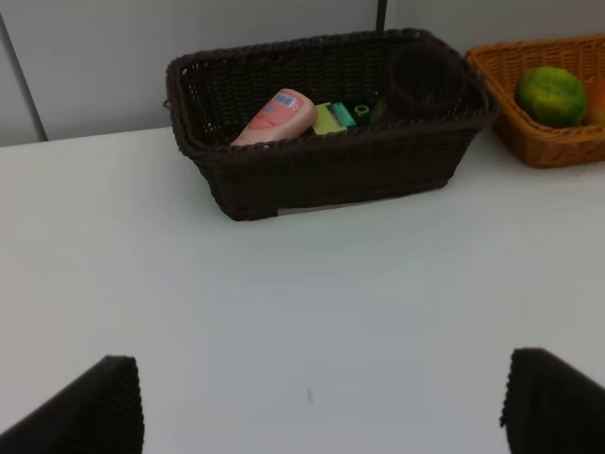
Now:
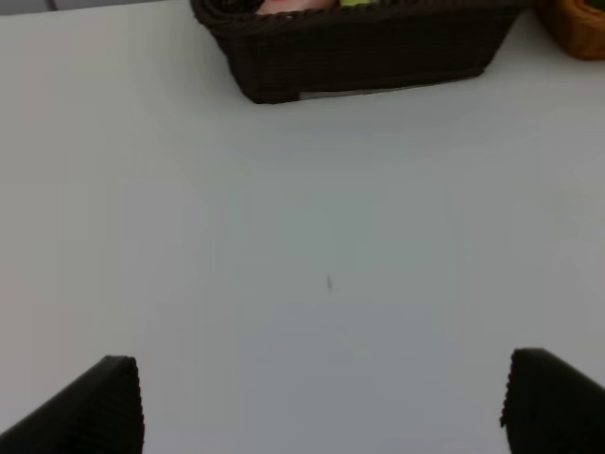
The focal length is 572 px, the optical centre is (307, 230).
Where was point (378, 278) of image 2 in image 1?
[361, 391]
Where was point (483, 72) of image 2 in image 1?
[447, 183]
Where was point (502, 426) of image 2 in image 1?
on the gripper
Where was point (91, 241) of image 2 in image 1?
[76, 367]
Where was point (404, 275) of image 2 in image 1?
[386, 386]
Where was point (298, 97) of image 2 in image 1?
[276, 214]
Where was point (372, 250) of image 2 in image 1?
[354, 361]
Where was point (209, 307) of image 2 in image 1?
[194, 431]
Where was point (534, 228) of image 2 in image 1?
[508, 333]
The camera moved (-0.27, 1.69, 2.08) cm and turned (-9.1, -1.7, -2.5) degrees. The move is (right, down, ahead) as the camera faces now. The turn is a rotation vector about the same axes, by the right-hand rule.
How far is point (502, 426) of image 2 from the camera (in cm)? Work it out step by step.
Same point in image 1: it moves with the camera, so can't triangulate
Depth ≈ 35.7 cm
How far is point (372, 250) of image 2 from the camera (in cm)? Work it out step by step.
Same point in image 1: (354, 361)
Lens distortion: small
Without the rotation = (354, 361) rotated by (9.1, 1.7, 2.5) degrees = (366, 270)
Disparity in y = 270 - 250 = 20 px
Pixels from centre = 270 - 230 = 40 px
Depth = (focal length · move down - pixels from centre · move ahead) / disparity = (572 · 1.69 - 40 · 2.08) / 20 = (966.68 - 83.2) / 20 = 883.48 / 20 = 44.2 cm
